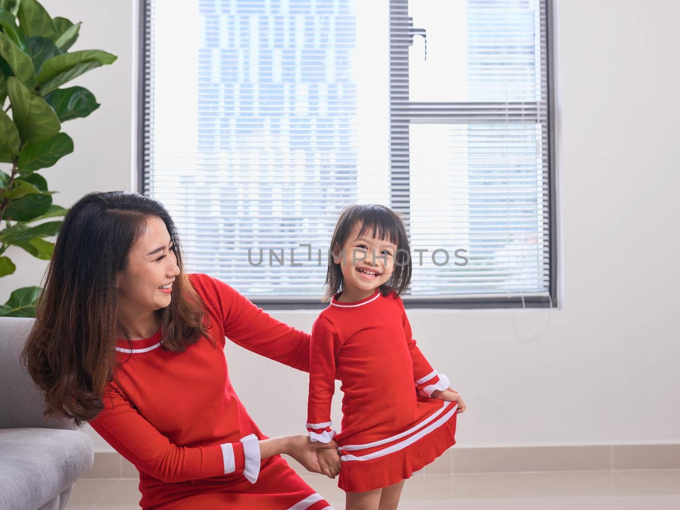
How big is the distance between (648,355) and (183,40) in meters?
2.55

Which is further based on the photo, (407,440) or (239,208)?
(239,208)

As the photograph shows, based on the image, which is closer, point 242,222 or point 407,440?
point 407,440

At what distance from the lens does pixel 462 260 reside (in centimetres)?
272

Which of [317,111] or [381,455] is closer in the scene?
[381,455]

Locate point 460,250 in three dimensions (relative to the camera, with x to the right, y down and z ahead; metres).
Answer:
(0.56, -0.02, 2.71)

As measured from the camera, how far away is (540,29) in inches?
107

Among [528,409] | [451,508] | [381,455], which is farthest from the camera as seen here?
[528,409]

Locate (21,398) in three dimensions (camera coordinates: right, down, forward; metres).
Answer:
(-0.88, 0.40, 1.66)

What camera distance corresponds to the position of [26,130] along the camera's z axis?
1969mm

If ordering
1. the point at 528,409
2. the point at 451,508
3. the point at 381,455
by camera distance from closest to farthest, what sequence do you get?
1. the point at 381,455
2. the point at 451,508
3. the point at 528,409

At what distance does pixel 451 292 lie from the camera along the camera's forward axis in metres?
2.71

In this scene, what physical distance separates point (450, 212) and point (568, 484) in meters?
1.26

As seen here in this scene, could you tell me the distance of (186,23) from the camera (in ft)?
8.93

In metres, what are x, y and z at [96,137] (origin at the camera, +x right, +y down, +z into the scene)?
(-1.05, -0.51, 2.58)

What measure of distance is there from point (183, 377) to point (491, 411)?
5.84 ft

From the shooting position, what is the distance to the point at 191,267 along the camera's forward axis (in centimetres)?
275

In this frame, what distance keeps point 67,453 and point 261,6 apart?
2065 mm

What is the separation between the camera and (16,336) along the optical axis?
1690 mm

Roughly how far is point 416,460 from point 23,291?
1.55 metres

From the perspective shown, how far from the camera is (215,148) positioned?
2.72 metres

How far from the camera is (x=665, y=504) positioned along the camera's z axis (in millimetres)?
2160

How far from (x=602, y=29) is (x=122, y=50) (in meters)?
2.13
